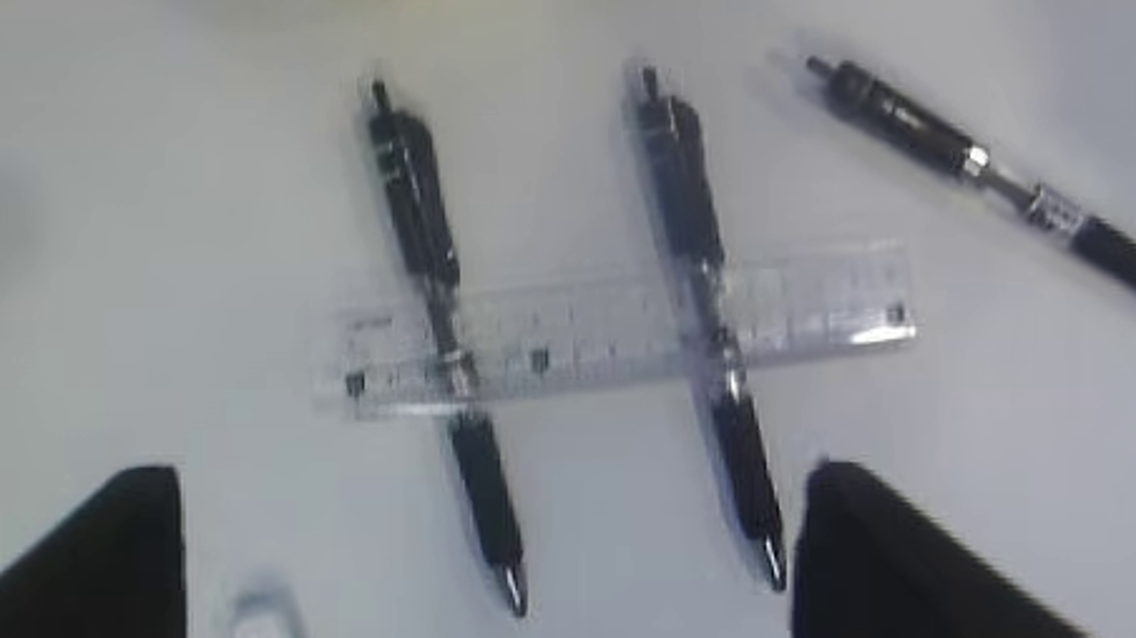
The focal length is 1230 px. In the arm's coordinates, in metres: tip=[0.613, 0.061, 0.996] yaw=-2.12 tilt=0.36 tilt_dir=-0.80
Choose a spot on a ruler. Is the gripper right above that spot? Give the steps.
Ruler: at (845, 300)
Going straight down, the gripper lands at: (404, 330)
Error right in the image ≈ 0.125 m
Error up in the image ≈ 0.007 m
Image right, in the arm's axes = (cos(yaw), sin(yaw)) = (cos(-2.12), sin(-2.12)) = (-0.522, -0.853)
Image up, in the arm's axes = (-sin(yaw), cos(yaw)) = (0.853, -0.522)
Move = error right × image right + error up × image up = 0.125 × (-0.522, -0.853) + 0.007 × (0.853, -0.522) = (-0.059, -0.110) m
Target = tip + move = (0.613, 0.061) + (-0.059, -0.110) = (0.554, -0.049) m
Distance to move = √((-0.059)² + (-0.110)²) = 0.125 m
Lined up (within 0.02 m)? 0.125 ≥ 0.02, so no
